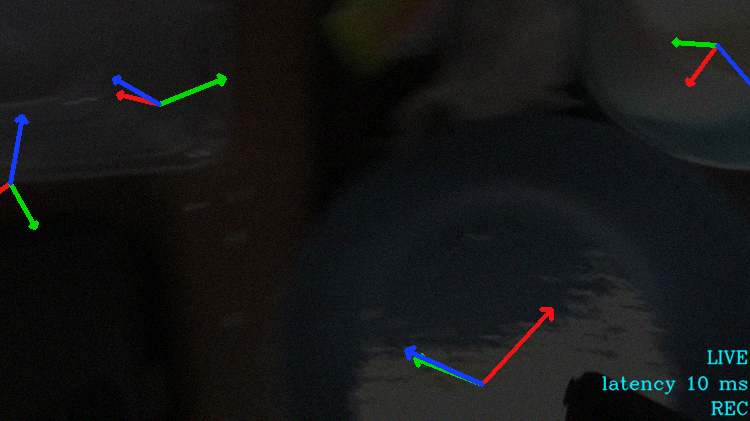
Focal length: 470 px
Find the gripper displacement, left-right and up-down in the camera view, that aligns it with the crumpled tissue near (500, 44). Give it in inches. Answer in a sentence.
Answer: Shift it 2.6 in right and 2.2 in up.
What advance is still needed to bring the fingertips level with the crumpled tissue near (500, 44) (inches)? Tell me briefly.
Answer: Estimated 5.5 in.
